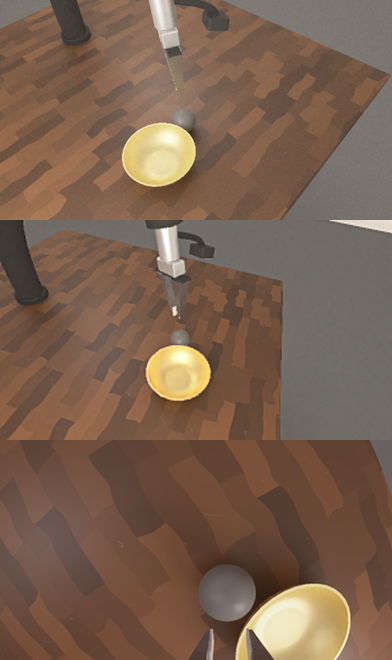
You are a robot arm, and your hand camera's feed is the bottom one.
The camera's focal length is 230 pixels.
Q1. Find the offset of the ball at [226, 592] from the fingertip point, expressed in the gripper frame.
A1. left: 0.001 meters, up: 0.008 meters and forward: 0.053 meters

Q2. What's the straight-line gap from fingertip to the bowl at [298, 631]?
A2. ~0.174 meters

